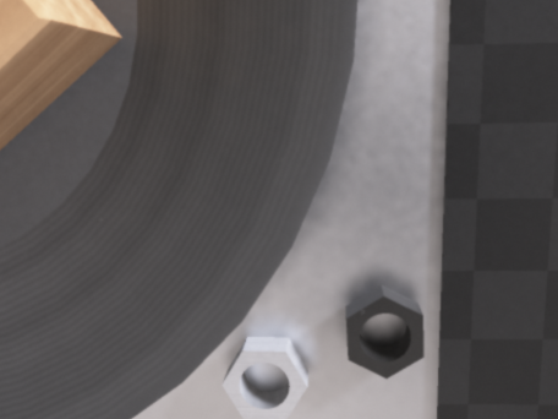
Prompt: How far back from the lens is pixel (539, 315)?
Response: 140 mm.

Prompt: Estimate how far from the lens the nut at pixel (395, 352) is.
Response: 141 mm.

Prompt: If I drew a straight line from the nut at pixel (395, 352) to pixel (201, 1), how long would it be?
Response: 82 mm.

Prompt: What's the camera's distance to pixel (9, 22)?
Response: 100 mm.

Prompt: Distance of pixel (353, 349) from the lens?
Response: 138 mm.

